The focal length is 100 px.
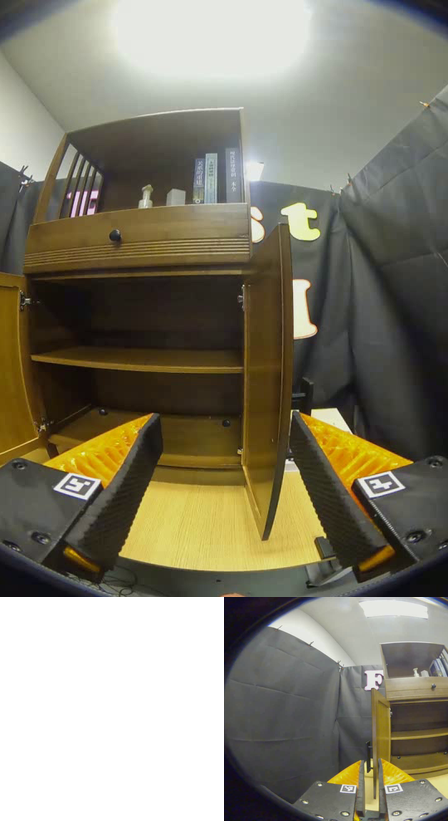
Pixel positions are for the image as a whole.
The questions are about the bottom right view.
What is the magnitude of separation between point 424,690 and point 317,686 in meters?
1.095

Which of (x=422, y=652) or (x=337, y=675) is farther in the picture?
(x=337, y=675)

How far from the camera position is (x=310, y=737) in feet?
3.194

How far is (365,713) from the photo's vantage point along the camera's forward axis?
126.5cm

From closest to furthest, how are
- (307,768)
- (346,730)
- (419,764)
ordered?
1. (419,764)
2. (307,768)
3. (346,730)

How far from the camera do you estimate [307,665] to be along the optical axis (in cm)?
108.0

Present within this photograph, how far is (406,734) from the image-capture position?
51.8 centimetres

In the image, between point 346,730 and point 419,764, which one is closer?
point 419,764

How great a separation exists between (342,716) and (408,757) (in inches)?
40.69

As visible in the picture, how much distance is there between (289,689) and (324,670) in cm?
64.4

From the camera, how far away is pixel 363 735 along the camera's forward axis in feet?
4.070

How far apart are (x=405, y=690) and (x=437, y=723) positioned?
0.611 m

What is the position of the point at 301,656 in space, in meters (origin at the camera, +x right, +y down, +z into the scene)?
(-0.476, -0.685, 1.009)

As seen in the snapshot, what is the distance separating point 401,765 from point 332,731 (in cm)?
90.7

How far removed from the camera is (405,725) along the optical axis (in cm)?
76.5

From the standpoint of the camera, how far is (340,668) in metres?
1.587

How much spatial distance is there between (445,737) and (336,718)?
1.409m

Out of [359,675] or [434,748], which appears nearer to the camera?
[434,748]

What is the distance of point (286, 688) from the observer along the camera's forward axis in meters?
0.865

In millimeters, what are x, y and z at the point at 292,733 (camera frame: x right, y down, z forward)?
(-417, 241, 831)

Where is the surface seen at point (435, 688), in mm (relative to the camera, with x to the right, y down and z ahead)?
(612, -163, 386)

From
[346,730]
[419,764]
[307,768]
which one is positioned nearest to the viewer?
[419,764]

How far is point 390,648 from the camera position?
0.739 metres
